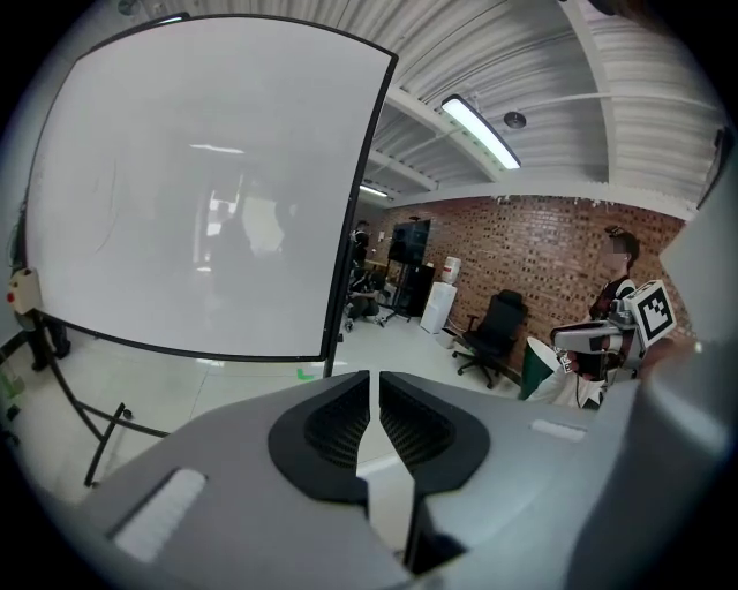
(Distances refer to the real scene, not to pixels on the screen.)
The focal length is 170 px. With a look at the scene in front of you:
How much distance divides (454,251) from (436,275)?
0.55m

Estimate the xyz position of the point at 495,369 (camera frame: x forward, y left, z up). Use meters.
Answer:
(1.749, -1.493, -0.925)

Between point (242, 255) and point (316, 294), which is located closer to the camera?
point (242, 255)

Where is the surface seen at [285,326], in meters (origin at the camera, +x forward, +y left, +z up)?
(0.373, 0.197, -0.078)

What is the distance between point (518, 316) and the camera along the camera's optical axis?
160.6 centimetres

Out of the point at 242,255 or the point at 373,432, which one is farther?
the point at 373,432

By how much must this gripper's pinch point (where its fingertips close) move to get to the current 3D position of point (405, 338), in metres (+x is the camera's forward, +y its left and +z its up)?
(2.201, -0.454, -0.567)

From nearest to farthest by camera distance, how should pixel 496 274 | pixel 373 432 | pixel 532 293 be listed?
1. pixel 373 432
2. pixel 532 293
3. pixel 496 274

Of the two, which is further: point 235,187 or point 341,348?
point 341,348

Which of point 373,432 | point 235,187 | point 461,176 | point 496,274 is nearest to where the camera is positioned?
point 235,187

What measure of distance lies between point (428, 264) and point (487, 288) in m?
1.25

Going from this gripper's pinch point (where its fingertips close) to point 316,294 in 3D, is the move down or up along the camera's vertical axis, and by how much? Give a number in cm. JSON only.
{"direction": "up", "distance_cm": 5.0}

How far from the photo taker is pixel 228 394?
89.5 centimetres

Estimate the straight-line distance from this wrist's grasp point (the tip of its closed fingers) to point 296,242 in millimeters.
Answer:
315

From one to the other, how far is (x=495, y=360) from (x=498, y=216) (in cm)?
193.2

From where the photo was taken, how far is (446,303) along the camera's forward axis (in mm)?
2520

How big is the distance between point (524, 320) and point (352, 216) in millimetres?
2353

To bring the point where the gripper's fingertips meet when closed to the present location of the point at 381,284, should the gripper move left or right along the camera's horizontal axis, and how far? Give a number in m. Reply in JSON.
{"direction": "right", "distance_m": 0.126}

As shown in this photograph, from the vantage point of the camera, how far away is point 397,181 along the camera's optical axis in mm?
3585

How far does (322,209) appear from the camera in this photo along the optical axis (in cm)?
33.1

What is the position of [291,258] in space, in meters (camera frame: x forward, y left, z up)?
(0.336, 0.165, 0.070)

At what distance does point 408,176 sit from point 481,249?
1.89 meters

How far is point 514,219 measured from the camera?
1.82m

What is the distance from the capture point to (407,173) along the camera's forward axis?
282.4cm

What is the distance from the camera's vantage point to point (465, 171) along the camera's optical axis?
234.3 centimetres

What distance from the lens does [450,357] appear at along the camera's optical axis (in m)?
2.03

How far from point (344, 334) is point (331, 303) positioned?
1.77 meters
